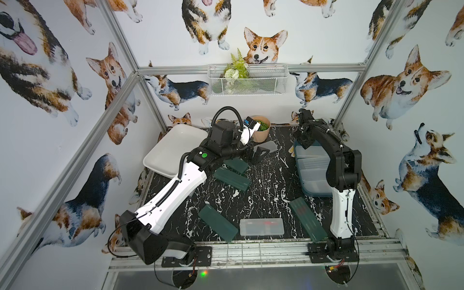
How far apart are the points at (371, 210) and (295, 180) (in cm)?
39.4
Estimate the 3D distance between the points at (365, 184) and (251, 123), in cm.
83.3
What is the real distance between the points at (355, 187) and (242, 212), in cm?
50.0
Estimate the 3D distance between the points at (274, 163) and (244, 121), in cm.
53.9
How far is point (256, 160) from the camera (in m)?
0.616
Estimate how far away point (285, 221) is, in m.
0.845
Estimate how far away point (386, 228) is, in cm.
86.5
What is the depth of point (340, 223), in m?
0.642
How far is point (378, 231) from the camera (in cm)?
82.8
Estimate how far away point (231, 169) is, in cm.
102.6
